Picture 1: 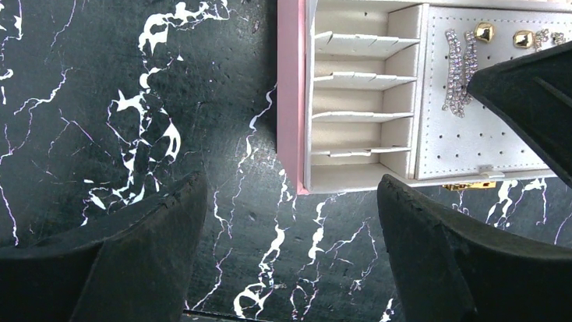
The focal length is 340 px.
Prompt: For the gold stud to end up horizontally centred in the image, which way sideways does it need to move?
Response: left

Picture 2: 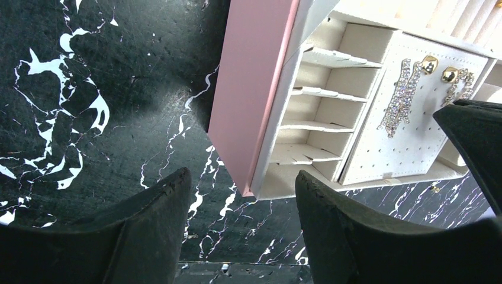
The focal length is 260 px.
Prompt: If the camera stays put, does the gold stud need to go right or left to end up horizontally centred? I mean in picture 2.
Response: left

